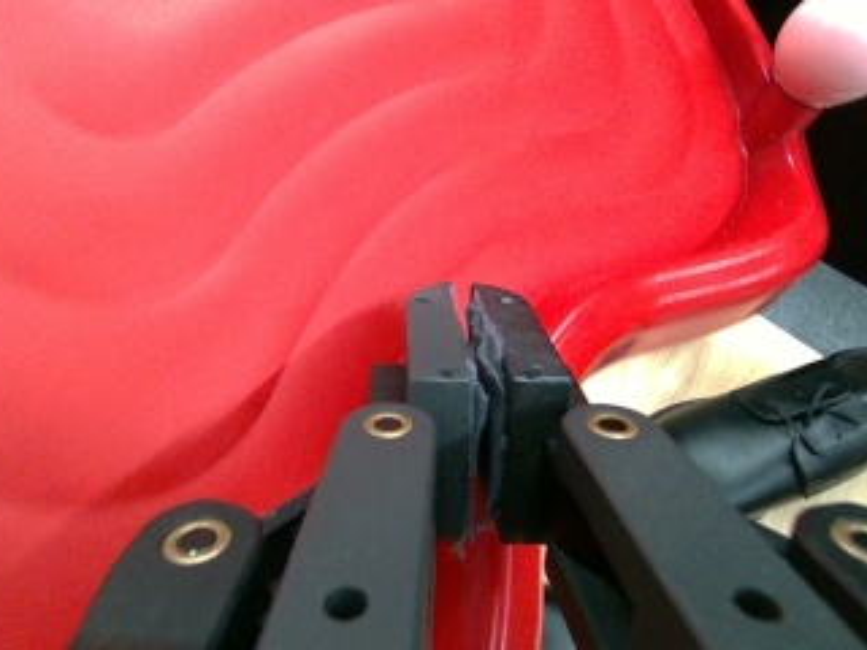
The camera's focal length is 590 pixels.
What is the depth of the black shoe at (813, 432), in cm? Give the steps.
Actual span: about 8.2 cm
Edge pixels: (794, 373), (831, 486)
Span in the image = sqrt((831 - 794)^2 + (486 - 373)^2) = 119 px
Distance from the camera = focal length * actual span / span in the image = 590 * 8.2 / 119 = 40.7 cm
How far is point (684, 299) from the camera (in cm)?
13.0
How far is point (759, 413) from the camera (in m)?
0.42
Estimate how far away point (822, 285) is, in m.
1.45
